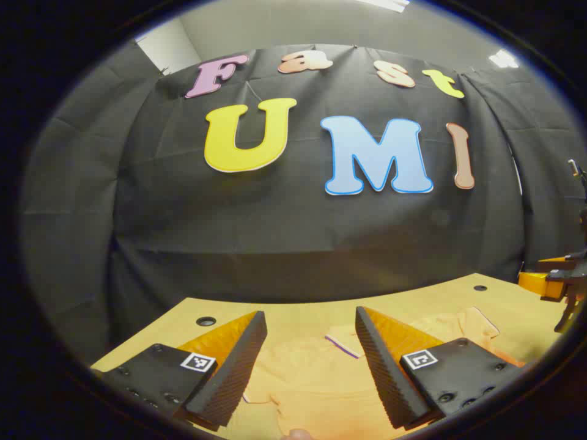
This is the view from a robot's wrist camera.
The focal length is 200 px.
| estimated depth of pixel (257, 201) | 612 mm |
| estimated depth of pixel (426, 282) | 555 mm |
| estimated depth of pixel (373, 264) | 570 mm |
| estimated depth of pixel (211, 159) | 627 mm |
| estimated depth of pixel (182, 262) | 613 mm |
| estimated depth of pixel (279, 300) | 584 mm |
